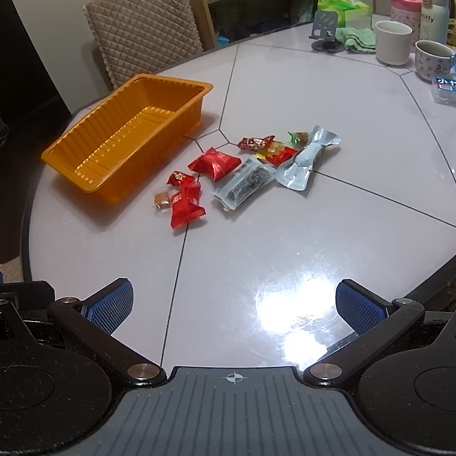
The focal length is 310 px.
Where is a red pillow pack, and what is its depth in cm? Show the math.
Location: (214, 165)
Edge pixels: (207, 177), (221, 151)
Apparent size = sqrt((221 - 207)^2 + (177 - 151)^2) = 30 px
Actual size: about 4.2 cm
Depth = focal length * actual size / apparent size = 310 * 4.2 / 30 = 43.4 cm
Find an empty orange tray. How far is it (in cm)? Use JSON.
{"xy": [129, 135], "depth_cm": 57.6}
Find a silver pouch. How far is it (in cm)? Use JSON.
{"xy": [306, 163], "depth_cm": 41.5}
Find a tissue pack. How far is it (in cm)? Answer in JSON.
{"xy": [343, 8], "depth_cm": 65.6}
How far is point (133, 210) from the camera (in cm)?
45.2
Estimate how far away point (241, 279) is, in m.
0.351
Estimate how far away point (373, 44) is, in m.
0.616
